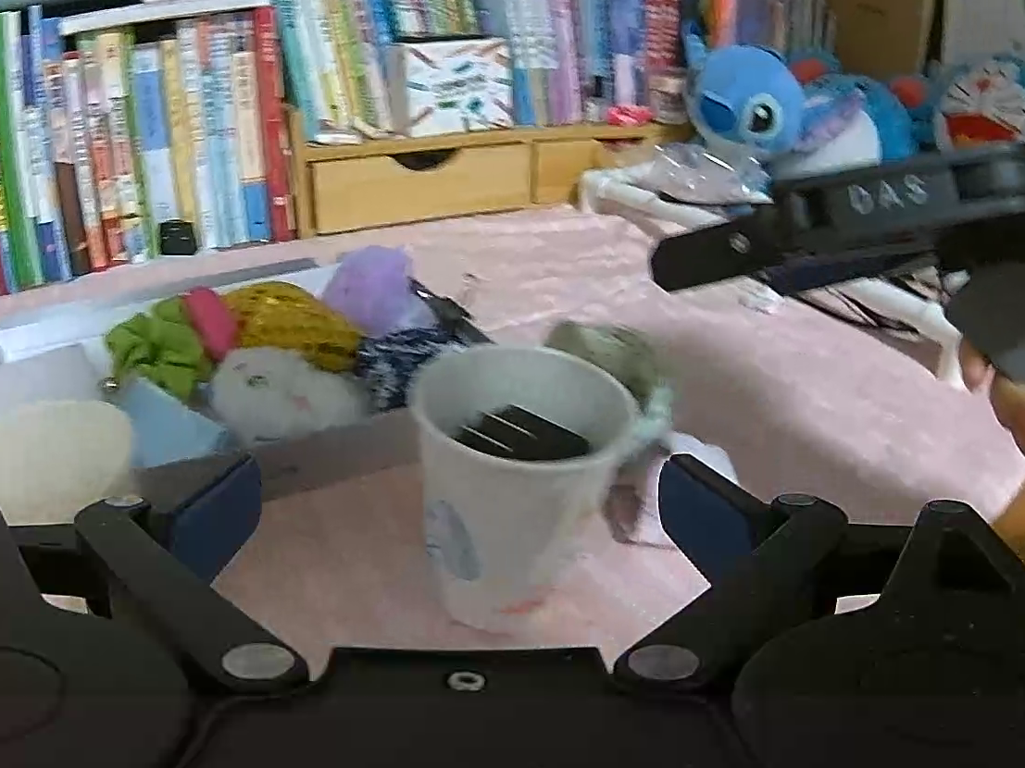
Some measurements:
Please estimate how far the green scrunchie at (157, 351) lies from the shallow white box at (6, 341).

Approximately 15.8cm.

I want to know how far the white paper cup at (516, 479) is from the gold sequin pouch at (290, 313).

Approximately 22.9cm.

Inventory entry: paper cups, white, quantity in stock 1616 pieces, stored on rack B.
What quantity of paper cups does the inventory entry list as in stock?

The entry lists 1616 pieces in stock.

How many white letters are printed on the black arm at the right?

There are three white letters on the black arm.

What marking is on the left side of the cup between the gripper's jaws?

There is a blue-grey oval marking on it.

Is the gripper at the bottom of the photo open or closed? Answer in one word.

Open

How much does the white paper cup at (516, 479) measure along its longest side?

That's around 9.6cm.

